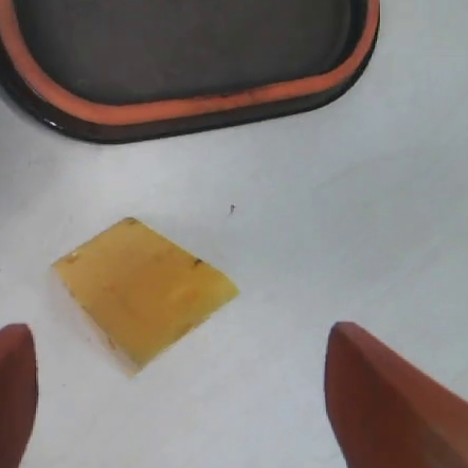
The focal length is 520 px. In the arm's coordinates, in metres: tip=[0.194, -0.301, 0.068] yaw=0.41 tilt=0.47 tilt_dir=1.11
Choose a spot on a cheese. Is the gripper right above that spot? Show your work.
Cheese: at (144, 294)
Spot straight below the gripper: (172, 356)
Error right in the image ~ -0.002 m
Error up in the image ~ 0.012 m
Image right, in the arm's axes = (cos(yaw), sin(yaw)) = (cos(0.41), sin(0.41)) = (0.917, 0.399)
Image up, in the arm's axes = (-sin(yaw), cos(yaw)) = (-0.399, 0.917)
Move = error right * image right + error up * image up = -0.002 * (0.917, 0.399) + 0.012 * (-0.399, 0.917) = (-0.007, 0.010) m
Goal = tip + move = (0.194, -0.301) + (-0.007, 0.010) = (0.187, -0.291) m
Length of the move = sqrt((-0.007)**2 + 0.010**2) = 0.012 m
Lined up (within 0.02 m)? 0.012 < 0.02, so yes
